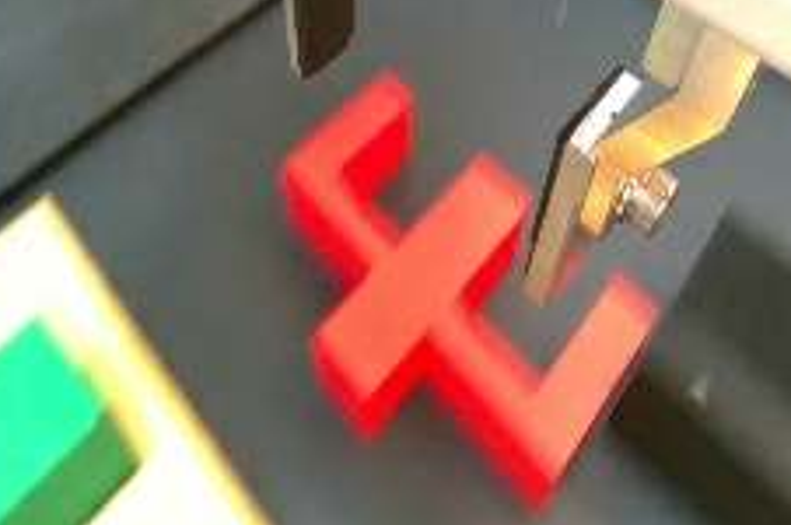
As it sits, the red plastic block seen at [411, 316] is 3 cm tall.
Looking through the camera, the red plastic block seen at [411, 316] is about 22 cm away.
